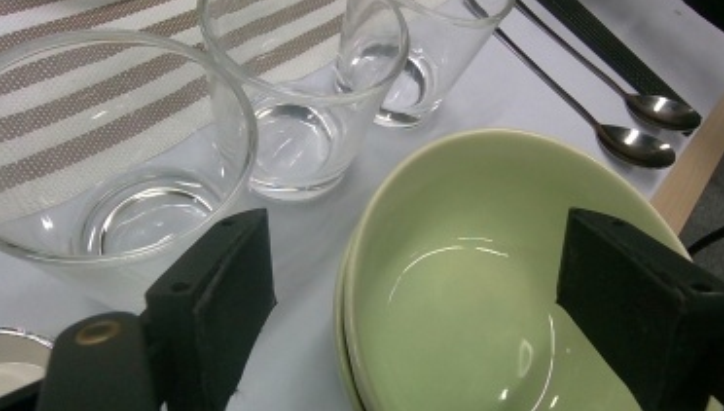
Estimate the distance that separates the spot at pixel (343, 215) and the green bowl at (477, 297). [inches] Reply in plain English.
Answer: Approximately 3 inches.
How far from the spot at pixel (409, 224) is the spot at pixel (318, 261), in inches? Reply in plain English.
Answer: Approximately 2 inches.
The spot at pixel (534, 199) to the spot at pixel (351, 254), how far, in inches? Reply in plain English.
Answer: Best guess: 3 inches.
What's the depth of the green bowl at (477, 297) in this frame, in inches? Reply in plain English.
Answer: That's 7 inches.
